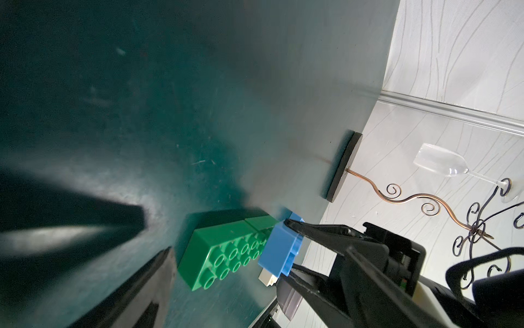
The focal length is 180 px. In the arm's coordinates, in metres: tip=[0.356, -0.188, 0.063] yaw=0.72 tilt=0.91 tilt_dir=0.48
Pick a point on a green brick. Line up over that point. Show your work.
Green brick: pixel (222, 247)
Spot straight below the gripper: (197, 209)
Gap right in the picture ≈ 0.001 m
Gap up in the picture ≈ -0.028 m
Picture right, in the arm's axes = (cos(yaw), sin(yaw)) = (cos(0.72), sin(0.72)) = (0.752, 0.659)
Picture up, in the arm's axes = (-sin(yaw), cos(yaw)) = (-0.659, 0.752)
Move = gap right * picture right + gap up * picture up = 0.001 * (0.752, 0.659) + (-0.028) * (-0.659, 0.752) = (0.019, -0.020) m
Target = tip + move = (0.356, -0.188) + (0.019, -0.020) = (0.375, -0.208) m
Length of the move = sqrt(0.019^2 + (-0.020)^2) = 0.028 m
Lined up to begin with (within 0.02 m)? 0.028 >= 0.02, so no
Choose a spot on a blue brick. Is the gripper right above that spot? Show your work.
Blue brick: pixel (284, 242)
Spot straight below the gripper: (197, 209)
Gap right in the picture ≈ 0.043 m
Gap up in the picture ≈ -0.048 m
Picture right, in the arm's axes = (cos(yaw), sin(yaw)) = (cos(0.72), sin(0.72)) = (0.752, 0.659)
Picture up, in the arm's axes = (-sin(yaw), cos(yaw)) = (-0.659, 0.752)
Move = gap right * picture right + gap up * picture up = 0.043 * (0.752, 0.659) + (-0.048) * (-0.659, 0.752) = (0.064, -0.008) m
Target = tip + move = (0.356, -0.188) + (0.064, -0.008) = (0.420, -0.196) m
Length of the move = sqrt(0.064^2 + (-0.008)^2) = 0.064 m
Lined up (within 0.02 m)? 0.064 >= 0.02, so no
